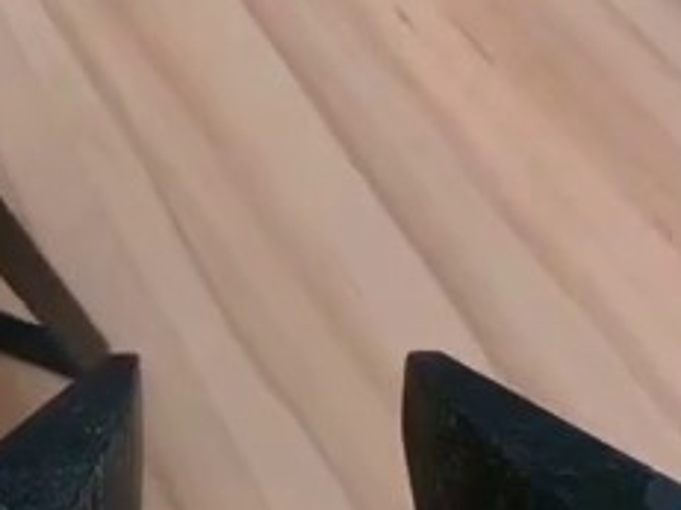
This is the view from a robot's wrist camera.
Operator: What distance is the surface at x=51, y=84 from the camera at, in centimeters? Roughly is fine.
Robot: 30
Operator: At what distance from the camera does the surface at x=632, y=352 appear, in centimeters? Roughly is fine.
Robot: 27
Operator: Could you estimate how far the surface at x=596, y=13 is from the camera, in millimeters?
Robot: 314
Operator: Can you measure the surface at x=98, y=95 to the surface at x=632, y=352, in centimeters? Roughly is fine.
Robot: 17
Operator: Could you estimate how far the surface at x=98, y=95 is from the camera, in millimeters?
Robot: 300
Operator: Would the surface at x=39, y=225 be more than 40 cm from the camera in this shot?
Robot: No.
